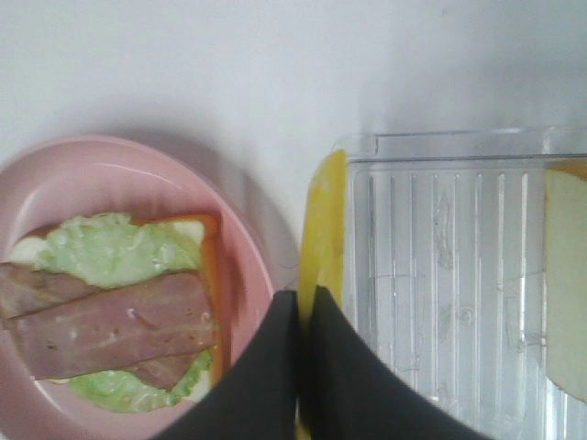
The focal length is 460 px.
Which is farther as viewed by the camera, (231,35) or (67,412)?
(67,412)

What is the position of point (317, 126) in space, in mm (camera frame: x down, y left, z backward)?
(-42, -13, -252)

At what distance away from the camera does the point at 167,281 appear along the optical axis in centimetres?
24.6

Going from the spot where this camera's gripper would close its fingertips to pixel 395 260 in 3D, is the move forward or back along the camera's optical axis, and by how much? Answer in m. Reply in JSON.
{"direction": "forward", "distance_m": 0.133}

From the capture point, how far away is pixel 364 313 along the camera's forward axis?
260 mm

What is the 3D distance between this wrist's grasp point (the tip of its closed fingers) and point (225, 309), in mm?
152

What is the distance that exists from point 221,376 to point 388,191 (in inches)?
5.60

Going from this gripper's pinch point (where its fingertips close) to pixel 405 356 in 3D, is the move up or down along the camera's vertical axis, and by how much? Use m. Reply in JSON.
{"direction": "down", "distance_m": 0.054}

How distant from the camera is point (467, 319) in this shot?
9.81 inches

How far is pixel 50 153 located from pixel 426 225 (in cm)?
21.1

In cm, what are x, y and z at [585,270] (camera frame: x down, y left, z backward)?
(3.2, -13.6, -21.6)

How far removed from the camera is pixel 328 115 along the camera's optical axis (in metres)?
0.25

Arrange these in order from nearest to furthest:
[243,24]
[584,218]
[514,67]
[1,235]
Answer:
[584,218], [514,67], [243,24], [1,235]

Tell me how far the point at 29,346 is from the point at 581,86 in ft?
1.08

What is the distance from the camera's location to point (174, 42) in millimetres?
261

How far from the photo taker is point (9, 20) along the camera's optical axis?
0.915 feet

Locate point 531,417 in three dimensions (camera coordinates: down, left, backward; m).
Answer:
(0.115, -0.128, -0.249)

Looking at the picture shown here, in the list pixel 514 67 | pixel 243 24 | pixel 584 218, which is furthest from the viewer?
pixel 243 24

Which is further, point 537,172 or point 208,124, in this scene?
point 208,124

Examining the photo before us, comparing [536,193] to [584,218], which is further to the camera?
[536,193]

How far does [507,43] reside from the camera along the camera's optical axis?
229 millimetres

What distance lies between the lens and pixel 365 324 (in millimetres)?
260

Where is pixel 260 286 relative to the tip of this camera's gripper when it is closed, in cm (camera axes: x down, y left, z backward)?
(1.5, 1.9, -13.5)

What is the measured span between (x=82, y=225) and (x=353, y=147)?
15.7 centimetres

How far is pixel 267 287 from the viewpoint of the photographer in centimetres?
24.2

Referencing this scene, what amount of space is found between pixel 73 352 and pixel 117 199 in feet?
0.30

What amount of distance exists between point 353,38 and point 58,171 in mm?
185
